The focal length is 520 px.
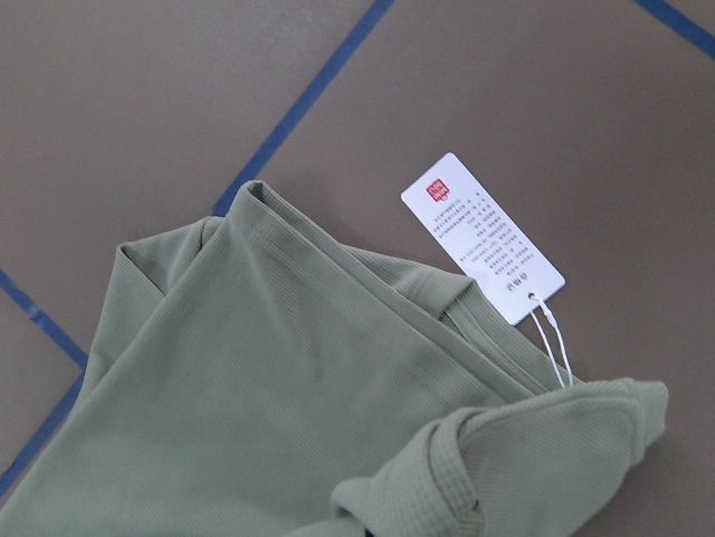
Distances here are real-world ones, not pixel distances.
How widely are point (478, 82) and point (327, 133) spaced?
0.095 m

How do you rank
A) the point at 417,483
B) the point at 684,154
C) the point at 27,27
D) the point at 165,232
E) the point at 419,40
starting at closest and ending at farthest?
the point at 417,483 < the point at 684,154 < the point at 419,40 < the point at 165,232 < the point at 27,27

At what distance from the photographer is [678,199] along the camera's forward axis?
0.927 feet

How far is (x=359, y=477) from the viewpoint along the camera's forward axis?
1.022 feet

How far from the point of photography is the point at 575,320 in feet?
0.957

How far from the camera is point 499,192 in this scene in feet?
0.987

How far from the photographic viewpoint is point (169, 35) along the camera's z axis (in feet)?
1.116

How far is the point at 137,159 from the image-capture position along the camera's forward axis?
343 mm

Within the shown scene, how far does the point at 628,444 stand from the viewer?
0.797ft

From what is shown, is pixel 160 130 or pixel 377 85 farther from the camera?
pixel 160 130

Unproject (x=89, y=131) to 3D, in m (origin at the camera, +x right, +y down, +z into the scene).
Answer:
(-0.183, -0.092, 0.350)

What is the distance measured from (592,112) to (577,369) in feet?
0.478

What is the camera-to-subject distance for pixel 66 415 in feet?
1.149

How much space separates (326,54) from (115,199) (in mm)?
169

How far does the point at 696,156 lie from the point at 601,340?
114 mm

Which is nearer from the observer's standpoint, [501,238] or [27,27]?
[501,238]

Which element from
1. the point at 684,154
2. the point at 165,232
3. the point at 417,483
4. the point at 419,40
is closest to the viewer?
the point at 417,483

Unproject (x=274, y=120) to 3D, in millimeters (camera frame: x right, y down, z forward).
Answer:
(-53, -92, 326)

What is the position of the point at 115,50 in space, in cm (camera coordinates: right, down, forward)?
(-16.4, -14.5, 34.8)

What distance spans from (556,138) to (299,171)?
0.153 metres

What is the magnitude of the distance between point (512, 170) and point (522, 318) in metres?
0.085

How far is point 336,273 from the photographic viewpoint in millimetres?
316
